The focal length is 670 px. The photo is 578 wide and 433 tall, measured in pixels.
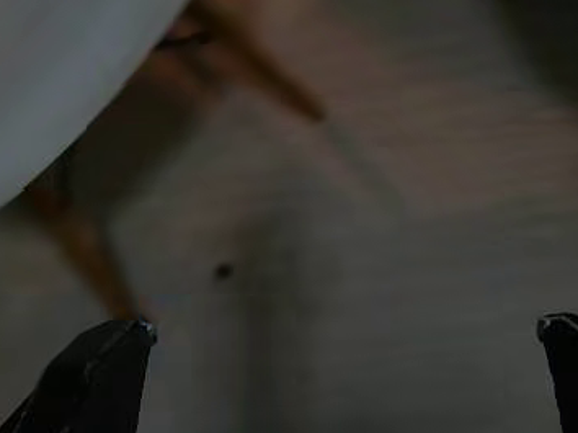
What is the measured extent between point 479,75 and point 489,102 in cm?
3.7

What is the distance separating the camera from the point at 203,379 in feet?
2.616

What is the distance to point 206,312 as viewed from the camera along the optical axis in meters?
0.812

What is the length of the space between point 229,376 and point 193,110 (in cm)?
35.2

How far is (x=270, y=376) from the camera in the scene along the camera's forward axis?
0.790m

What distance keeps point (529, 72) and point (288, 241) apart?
0.363m

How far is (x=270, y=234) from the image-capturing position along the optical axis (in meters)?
0.820

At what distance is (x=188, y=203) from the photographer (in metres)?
0.857

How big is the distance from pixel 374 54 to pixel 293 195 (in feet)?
0.694

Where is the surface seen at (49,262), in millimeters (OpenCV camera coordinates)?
(-311, 60, 872)

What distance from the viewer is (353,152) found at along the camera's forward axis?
82.7cm

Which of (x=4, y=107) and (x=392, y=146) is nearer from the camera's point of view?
(x=4, y=107)

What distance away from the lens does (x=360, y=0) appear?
0.900 metres

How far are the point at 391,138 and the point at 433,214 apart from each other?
0.109 metres

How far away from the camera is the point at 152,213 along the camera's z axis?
864mm

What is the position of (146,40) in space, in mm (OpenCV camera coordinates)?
(-98, -120, 471)

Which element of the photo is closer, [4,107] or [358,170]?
[4,107]

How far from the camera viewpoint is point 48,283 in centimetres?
86.0

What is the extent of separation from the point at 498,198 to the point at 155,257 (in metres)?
0.425

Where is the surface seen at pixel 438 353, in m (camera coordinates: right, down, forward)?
(0.173, 0.160, 0.767)
